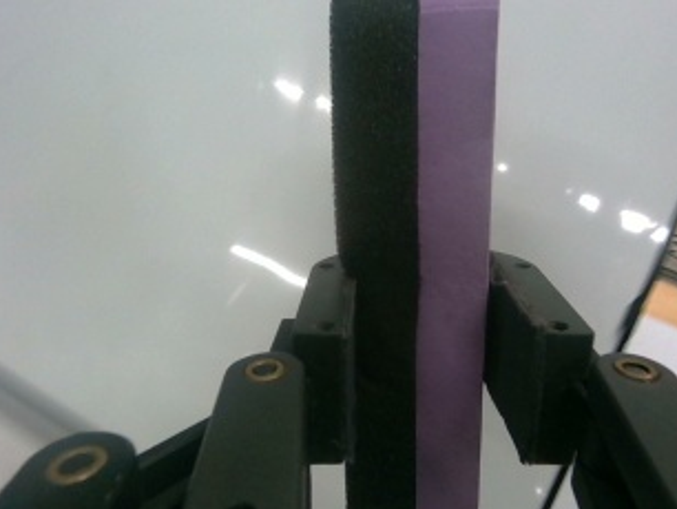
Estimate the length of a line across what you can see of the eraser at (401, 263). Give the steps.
Physical size ≈ 2.8 cm
Endpoints: (341, 263), (487, 263)
Size in pixels = 487 − 341 = 146 px
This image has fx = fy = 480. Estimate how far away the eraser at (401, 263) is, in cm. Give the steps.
Depth = focal length × physical size ÷ size in pixels = 480 × 2.8 ÷ 146 = 9.2 cm
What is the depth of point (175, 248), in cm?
21.3
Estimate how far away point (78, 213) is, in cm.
22.6
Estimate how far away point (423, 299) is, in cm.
9.2
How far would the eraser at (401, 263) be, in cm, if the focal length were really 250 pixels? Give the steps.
Depth = focal length × physical size ÷ size in pixels = 250 × 2.8 ÷ 146 = 4.8 cm
